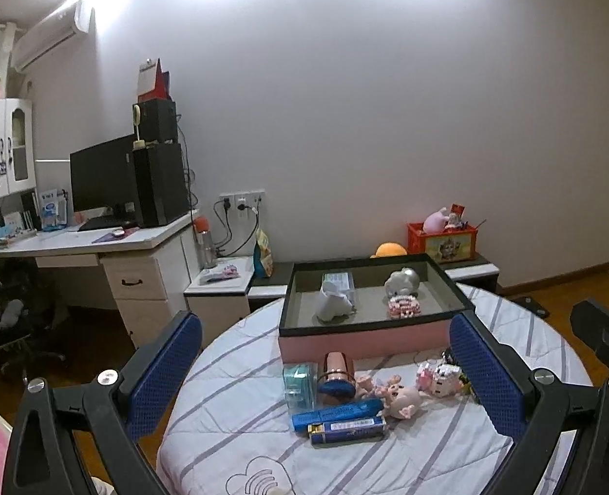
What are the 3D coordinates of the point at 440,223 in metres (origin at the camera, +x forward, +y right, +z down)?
(1.346, 0.658, -0.109)

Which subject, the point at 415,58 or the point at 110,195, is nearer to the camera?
the point at 415,58

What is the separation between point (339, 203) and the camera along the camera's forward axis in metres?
1.506

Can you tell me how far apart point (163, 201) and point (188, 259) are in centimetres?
30.1

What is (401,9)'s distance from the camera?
1157 mm

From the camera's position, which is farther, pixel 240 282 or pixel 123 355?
pixel 123 355

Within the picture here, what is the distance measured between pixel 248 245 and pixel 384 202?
2.442 ft

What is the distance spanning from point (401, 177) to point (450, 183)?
0.288m

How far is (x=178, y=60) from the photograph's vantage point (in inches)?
50.81

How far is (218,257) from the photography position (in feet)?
5.265

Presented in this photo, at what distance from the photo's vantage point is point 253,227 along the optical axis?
1.541 metres

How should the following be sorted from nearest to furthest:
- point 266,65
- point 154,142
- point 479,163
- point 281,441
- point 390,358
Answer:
point 281,441
point 390,358
point 154,142
point 266,65
point 479,163

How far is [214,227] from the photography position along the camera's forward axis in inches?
61.31

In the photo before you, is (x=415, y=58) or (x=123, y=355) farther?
(x=123, y=355)

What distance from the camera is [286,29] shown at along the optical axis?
1231 mm

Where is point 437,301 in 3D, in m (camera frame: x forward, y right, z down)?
(0.496, 0.236, 0.100)

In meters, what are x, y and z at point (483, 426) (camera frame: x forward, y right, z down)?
(0.236, 0.185, 0.197)

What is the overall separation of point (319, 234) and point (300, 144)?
0.473 metres

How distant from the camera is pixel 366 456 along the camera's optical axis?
240mm

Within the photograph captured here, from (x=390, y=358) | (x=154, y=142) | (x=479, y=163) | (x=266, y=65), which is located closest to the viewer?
(x=390, y=358)

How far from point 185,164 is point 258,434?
4.796 feet

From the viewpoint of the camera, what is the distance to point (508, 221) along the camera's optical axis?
1500mm

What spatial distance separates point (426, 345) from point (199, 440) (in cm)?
31.7
